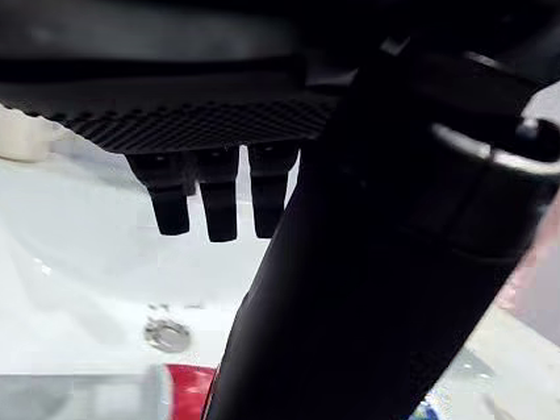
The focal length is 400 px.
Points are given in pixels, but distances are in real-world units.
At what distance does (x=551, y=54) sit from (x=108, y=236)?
1.536 ft

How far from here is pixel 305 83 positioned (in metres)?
0.06

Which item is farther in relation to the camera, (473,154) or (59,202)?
(59,202)

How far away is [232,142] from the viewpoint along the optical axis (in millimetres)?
78

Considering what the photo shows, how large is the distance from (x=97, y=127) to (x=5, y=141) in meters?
0.43

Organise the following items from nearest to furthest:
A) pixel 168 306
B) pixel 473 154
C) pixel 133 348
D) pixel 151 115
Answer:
pixel 473 154, pixel 151 115, pixel 133 348, pixel 168 306

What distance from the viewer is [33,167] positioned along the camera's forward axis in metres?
0.42

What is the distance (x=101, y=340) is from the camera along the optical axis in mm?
372

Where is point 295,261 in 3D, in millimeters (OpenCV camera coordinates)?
(2, 7, 51)

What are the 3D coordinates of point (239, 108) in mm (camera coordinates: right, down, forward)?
(-6, -16, 66)

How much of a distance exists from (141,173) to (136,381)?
0.402 ft

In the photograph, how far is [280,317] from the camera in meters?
0.05

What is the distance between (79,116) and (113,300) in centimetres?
42.3

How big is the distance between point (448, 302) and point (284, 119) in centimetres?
3.9

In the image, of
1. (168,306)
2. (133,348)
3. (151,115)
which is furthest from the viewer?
(168,306)

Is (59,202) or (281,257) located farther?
(59,202)

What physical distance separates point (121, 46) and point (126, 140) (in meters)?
0.03

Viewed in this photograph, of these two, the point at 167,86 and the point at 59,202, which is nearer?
the point at 167,86

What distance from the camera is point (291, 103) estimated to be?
0.212ft

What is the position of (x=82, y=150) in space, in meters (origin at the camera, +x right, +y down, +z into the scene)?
(-0.241, -0.071, 0.489)

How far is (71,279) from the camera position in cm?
41.7

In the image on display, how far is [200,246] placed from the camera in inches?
20.02

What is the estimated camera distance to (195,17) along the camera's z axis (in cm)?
4.9
